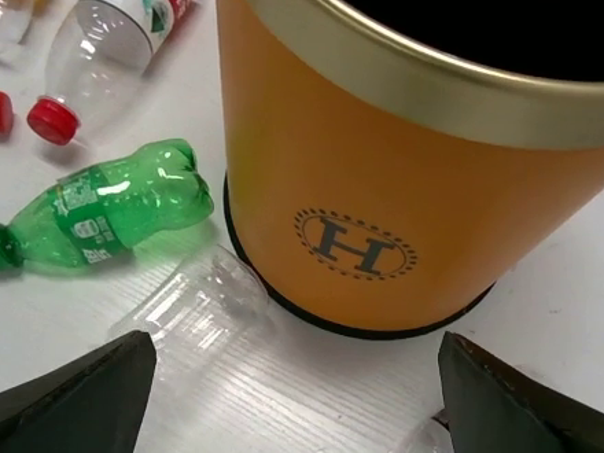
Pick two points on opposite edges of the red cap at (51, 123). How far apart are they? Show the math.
True size: about 2.7 cm
Edge pixels: (43, 136), (63, 105)
Apparent size = sqrt((63 - 43)^2 + (136 - 105)^2) = 37 px
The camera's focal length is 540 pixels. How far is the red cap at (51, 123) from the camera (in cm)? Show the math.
Distance from the camera = focal length * true size / apparent size = 540 * 2.7 / 37 = 39.4 cm
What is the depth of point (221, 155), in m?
0.430
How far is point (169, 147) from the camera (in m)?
0.366
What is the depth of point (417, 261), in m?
0.266
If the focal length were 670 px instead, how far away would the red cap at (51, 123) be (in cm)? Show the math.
Distance from the camera = focal length * true size / apparent size = 670 * 2.7 / 37 = 48.9 cm
